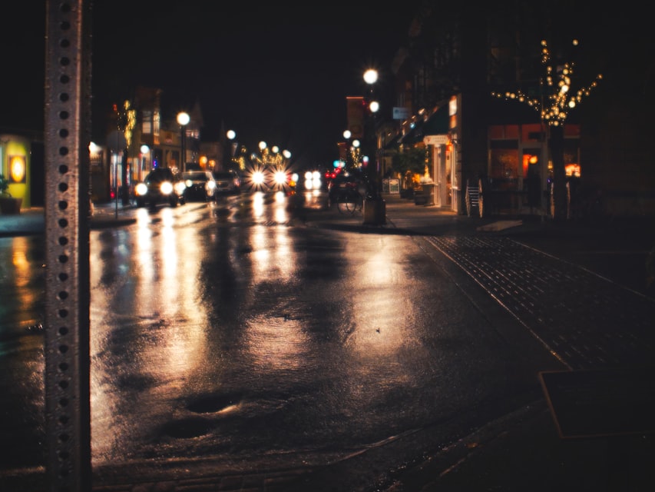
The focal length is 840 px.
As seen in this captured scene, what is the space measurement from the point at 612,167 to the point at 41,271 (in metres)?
20.6

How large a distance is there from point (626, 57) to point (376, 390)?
4.02 meters

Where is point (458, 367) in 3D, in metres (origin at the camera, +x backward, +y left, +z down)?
(-7.80, -1.23, 1.14)

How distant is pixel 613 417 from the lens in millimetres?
3622

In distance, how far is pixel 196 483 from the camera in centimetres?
489

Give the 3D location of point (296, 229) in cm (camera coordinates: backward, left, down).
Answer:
(-2564, 96, -51)

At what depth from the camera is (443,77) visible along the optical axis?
103ft

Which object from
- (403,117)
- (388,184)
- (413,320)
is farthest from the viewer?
(388,184)

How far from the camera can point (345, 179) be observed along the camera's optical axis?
142ft

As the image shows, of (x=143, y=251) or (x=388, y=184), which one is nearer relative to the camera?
(x=143, y=251)

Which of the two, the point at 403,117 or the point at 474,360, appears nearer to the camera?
the point at 474,360

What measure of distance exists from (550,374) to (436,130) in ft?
104

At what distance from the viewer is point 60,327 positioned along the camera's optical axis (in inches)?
63.6

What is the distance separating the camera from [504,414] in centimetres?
626

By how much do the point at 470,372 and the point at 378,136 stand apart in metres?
73.2

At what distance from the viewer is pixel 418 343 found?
8870 mm

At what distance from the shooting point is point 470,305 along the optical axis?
11291 mm

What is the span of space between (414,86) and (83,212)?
46.1 metres

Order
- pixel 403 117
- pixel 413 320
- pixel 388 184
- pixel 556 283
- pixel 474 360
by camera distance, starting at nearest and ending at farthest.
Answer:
pixel 474 360
pixel 413 320
pixel 556 283
pixel 403 117
pixel 388 184

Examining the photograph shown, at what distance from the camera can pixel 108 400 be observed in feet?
22.1

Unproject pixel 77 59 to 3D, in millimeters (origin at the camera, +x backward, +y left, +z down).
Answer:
(-1611, 480, -358)

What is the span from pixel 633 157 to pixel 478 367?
76.5 ft

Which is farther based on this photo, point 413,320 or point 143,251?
point 143,251
